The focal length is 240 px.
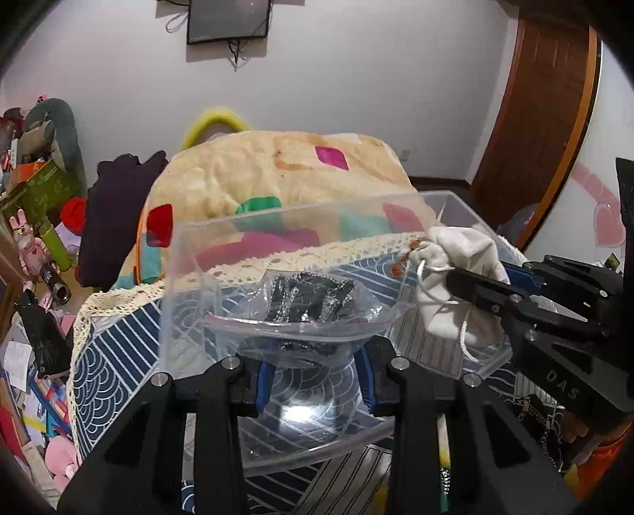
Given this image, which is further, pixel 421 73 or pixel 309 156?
pixel 421 73

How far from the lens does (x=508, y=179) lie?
1.503m

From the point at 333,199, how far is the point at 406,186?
29.9 centimetres

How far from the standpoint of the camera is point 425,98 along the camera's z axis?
1310 mm

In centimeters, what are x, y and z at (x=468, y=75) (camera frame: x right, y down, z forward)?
(114.1, -136.9, 118.3)

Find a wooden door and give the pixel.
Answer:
(539, 119)

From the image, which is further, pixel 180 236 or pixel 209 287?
pixel 209 287

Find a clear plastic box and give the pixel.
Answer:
(190, 254)

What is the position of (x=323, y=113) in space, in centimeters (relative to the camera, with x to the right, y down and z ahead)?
(3.7, -83.6, 126.0)

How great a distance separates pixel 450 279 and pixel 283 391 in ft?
0.430

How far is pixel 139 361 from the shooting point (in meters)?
0.149

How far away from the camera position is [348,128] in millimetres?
1370

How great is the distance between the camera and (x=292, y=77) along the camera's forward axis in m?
1.047

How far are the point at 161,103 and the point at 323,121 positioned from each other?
94.7cm

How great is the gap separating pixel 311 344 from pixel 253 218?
11.5 cm

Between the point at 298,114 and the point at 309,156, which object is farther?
the point at 298,114

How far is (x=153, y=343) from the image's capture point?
0.163m

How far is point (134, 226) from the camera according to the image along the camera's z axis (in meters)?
0.427

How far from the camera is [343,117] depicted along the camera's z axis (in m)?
1.303
